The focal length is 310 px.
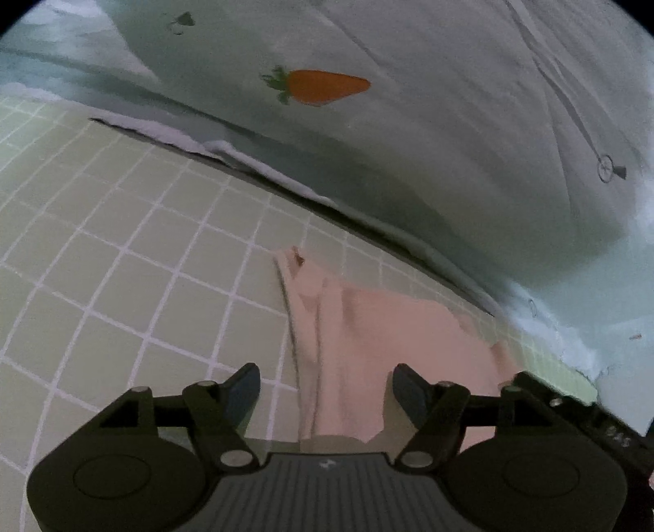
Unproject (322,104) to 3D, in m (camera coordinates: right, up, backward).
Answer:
(-0.002, 0.136, -0.187)

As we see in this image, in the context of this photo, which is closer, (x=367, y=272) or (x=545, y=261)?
(x=367, y=272)

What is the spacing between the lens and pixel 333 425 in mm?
158

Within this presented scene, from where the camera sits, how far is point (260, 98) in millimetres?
193

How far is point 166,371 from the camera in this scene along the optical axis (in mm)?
140

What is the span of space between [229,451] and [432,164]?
0.780 ft

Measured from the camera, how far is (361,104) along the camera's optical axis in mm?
185

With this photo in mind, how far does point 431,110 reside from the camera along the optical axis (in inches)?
7.10

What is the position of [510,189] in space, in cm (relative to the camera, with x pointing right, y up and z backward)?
(16.4, 9.5, -22.4)

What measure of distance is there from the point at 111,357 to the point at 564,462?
0.183m

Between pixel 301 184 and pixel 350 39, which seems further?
pixel 301 184

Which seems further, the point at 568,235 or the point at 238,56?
the point at 568,235

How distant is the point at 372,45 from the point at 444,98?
63 millimetres

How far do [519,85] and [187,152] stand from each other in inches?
10.87

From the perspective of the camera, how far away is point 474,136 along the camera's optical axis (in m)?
0.191

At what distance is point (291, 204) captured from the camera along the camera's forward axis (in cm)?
25.9

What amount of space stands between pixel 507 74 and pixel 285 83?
0.530ft

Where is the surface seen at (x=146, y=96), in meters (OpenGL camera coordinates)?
(-0.162, 0.180, -0.197)

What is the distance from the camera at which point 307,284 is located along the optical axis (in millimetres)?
206

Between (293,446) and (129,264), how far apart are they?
5.60 inches

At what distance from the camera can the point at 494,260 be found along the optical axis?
321mm

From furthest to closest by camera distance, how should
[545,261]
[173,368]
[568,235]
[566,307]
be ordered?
[566,307]
[545,261]
[568,235]
[173,368]

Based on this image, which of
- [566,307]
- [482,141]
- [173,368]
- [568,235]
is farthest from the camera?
[566,307]
